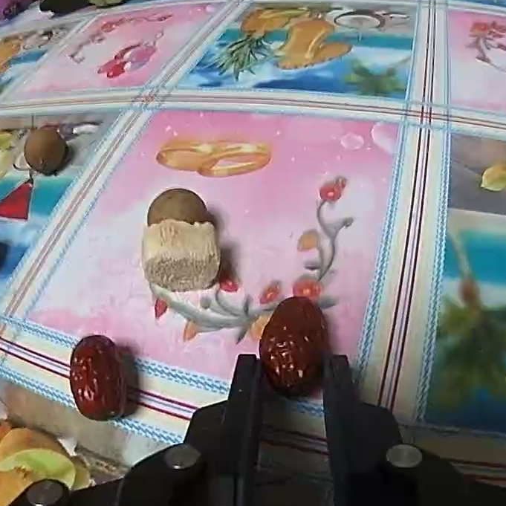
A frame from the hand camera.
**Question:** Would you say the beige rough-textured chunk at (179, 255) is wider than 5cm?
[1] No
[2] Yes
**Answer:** 1

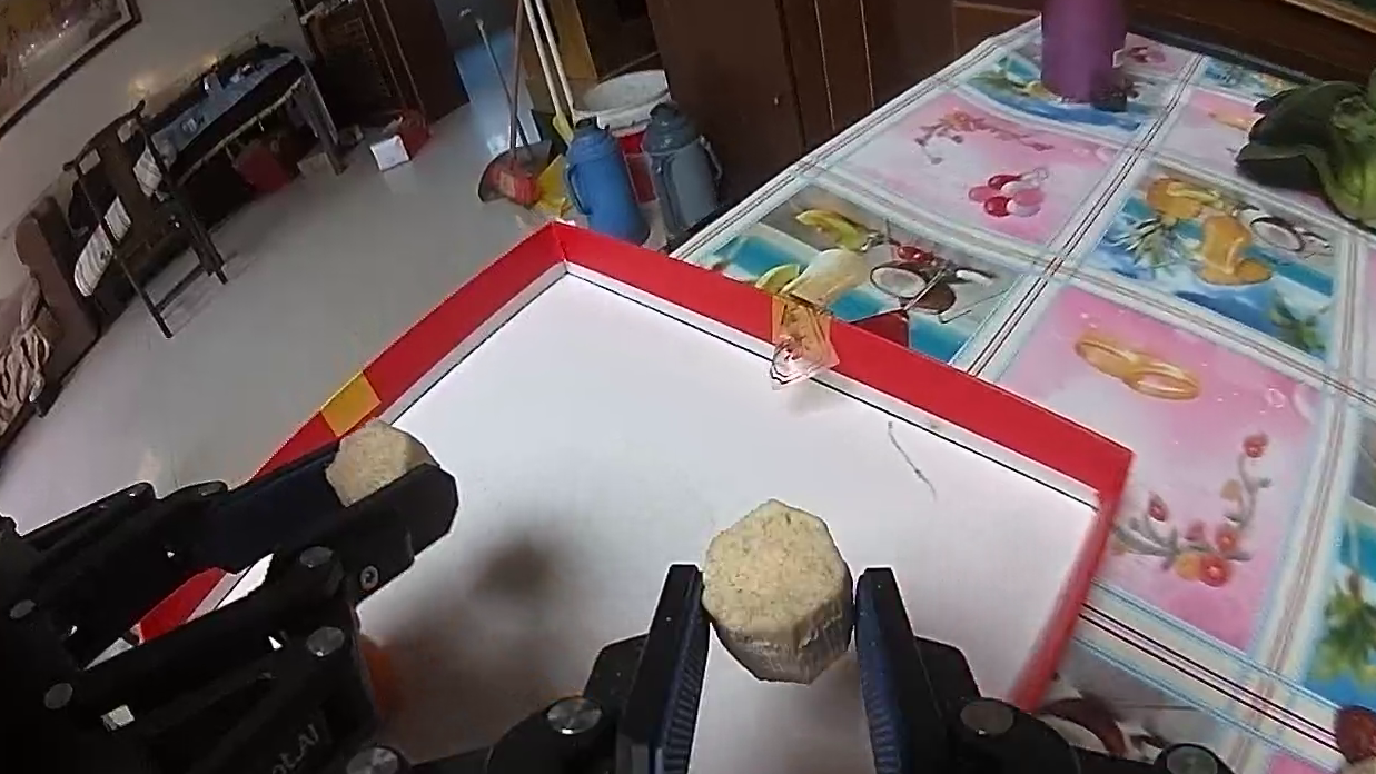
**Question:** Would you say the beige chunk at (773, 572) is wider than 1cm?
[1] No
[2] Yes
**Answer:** 2

